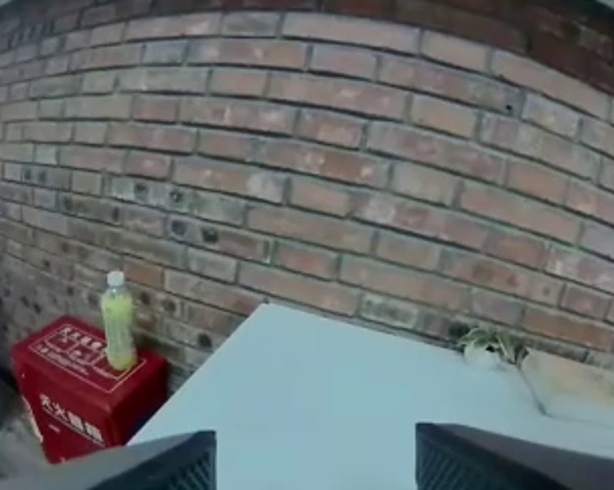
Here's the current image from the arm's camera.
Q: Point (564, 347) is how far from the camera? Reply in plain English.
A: The camera sees point (564, 347) at a depth of 0.473 meters.
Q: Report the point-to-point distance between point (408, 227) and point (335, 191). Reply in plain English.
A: The vector from point (408, 227) to point (335, 191) has a length of 0.138 meters.
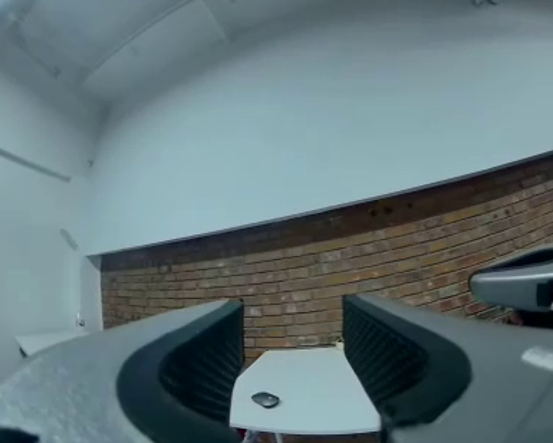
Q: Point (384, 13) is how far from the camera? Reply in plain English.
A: The camera sees point (384, 13) at a depth of 1.045 meters.
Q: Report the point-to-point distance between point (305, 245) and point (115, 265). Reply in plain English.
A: The vector from point (305, 245) to point (115, 265) has a length of 1.619 meters.
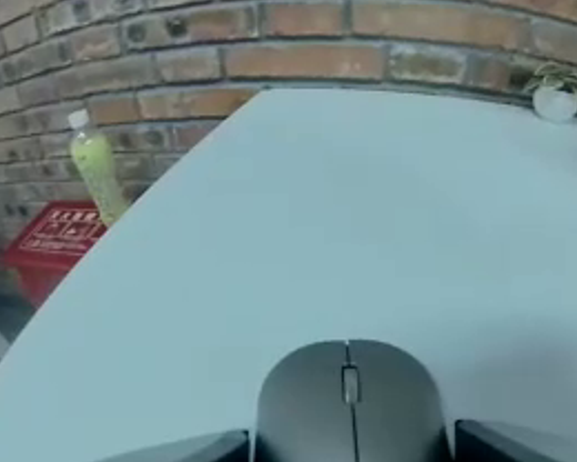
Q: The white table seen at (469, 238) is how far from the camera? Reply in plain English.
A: The camera sees the white table seen at (469, 238) at a depth of 0.188 meters.
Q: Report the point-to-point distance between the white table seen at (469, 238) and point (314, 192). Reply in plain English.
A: The vector from the white table seen at (469, 238) to point (314, 192) has a length of 0.112 meters.
